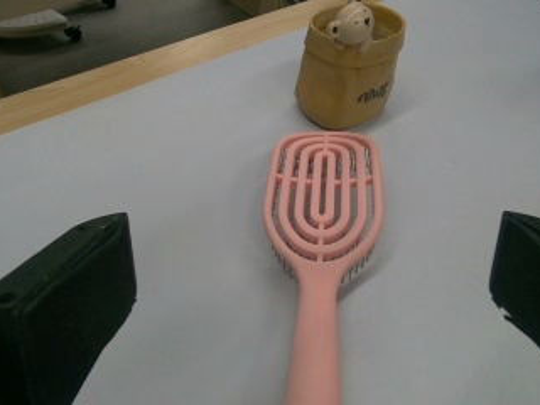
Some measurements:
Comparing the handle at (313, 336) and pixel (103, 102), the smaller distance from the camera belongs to the handle at (313, 336).
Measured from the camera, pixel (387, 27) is 301mm away.
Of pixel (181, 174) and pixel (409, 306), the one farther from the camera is pixel (181, 174).
